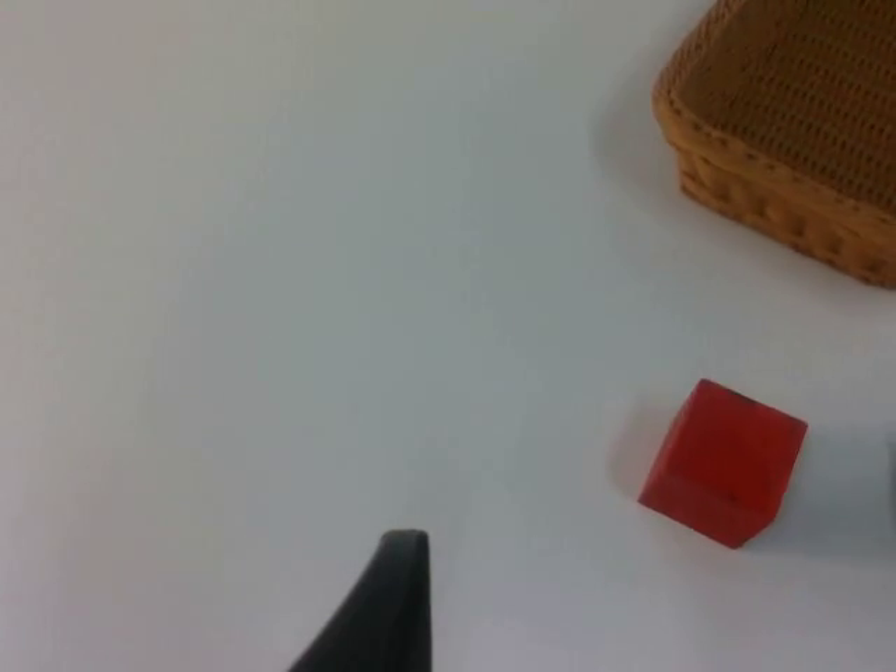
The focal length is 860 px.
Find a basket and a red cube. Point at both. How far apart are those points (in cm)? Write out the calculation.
Basket: at (776, 97), depth ≈ 51.5 cm
Red cube: at (720, 475), depth ≈ 36.0 cm
Difference in the image plane ≈ 21.8 cm
Depth difference = 51.5 - 36.0 = 15.5 cm
Distance = √(difference in the image plane² + depth difference²) = √(21.8² + 15.5²) = 26.7 cm
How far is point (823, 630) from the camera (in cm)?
37.9
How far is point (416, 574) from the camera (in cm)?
10.0
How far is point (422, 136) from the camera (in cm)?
50.8
